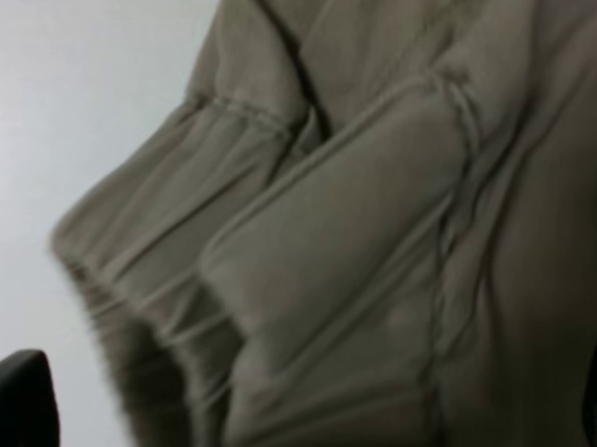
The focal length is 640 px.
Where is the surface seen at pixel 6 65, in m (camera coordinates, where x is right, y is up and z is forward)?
(-0.073, 0.039, 0.160)

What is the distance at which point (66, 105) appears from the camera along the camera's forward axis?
0.163 meters

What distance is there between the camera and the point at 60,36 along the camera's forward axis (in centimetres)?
16.0

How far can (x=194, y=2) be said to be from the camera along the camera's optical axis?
161 mm

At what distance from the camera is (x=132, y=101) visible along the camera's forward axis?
0.165 m

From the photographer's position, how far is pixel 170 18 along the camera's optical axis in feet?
0.526

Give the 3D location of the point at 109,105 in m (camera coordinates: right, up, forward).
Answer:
(-0.048, 0.030, 0.164)

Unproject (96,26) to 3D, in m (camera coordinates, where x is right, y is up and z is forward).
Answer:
(-0.050, 0.049, 0.160)

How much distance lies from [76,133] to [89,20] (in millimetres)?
28

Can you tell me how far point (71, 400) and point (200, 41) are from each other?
3.86 inches

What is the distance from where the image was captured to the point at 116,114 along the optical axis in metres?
0.165

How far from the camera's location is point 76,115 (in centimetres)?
16.4

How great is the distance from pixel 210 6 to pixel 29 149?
58 mm

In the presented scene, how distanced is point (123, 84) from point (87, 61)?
0.034 feet

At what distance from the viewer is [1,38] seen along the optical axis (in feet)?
0.523

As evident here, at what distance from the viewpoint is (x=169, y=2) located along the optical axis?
15.9cm

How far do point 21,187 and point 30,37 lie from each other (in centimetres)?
3.7
